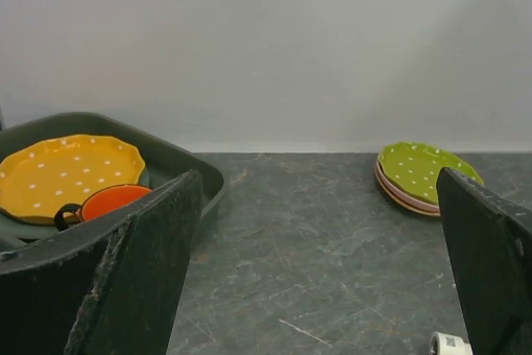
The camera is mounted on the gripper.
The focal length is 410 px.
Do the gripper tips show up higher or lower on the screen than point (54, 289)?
higher
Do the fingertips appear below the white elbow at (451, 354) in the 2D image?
no
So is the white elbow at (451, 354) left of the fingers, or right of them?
right
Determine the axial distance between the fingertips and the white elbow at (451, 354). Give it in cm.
~0.9 centimeters
